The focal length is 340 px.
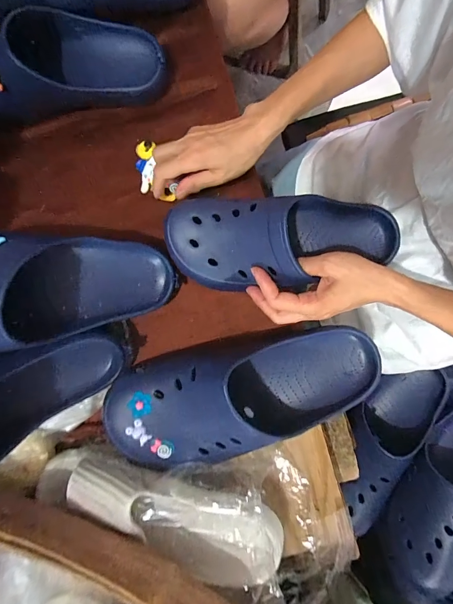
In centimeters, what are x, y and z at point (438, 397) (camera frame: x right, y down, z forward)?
(35.0, 14.8, 55.4)

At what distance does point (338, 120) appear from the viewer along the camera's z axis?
1.917 feet

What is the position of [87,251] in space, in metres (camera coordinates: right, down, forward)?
(-0.142, -0.058, 0.356)

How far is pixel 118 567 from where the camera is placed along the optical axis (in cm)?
33.5

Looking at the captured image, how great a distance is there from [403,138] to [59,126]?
477mm

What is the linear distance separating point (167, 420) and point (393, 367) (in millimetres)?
375

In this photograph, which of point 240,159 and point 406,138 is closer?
point 240,159

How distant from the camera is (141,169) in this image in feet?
1.406

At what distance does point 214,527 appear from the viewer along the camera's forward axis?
1.120ft

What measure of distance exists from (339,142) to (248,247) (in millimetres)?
294

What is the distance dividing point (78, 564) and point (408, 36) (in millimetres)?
587

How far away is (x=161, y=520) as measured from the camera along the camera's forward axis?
0.343m

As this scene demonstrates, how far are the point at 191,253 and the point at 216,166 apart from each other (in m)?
0.101

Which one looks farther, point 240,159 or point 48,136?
point 48,136

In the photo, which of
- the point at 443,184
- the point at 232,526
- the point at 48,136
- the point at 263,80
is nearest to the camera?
the point at 443,184

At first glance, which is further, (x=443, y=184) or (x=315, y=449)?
(x=315, y=449)

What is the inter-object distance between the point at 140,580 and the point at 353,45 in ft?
1.824

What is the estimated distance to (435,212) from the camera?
33.8cm

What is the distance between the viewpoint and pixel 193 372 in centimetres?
35.9

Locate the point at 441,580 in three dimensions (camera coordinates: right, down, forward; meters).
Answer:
(0.282, 0.352, 0.473)

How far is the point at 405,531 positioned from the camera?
524 millimetres

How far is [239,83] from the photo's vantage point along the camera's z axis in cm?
102.3

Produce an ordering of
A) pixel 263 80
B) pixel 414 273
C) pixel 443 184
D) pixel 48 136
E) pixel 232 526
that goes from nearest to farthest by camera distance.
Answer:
pixel 443 184
pixel 232 526
pixel 414 273
pixel 48 136
pixel 263 80
